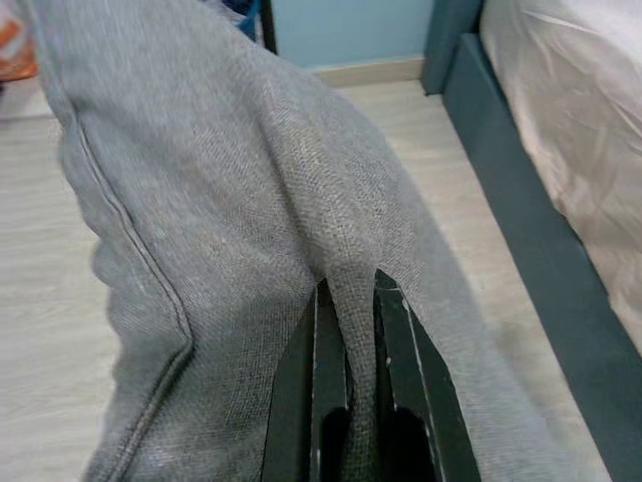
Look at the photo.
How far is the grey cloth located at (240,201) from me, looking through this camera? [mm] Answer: Somewhere near 120 millimeters.
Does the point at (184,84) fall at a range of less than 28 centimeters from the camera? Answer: Yes.
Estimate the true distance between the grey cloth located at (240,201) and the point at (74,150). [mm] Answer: It comes to 78 millimeters.
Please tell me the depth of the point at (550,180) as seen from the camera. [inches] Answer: 27.8 inches or so.
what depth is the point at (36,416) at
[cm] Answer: 69.4 centimeters from the camera.
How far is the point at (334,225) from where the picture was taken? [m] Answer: Estimated at 0.094 meters.
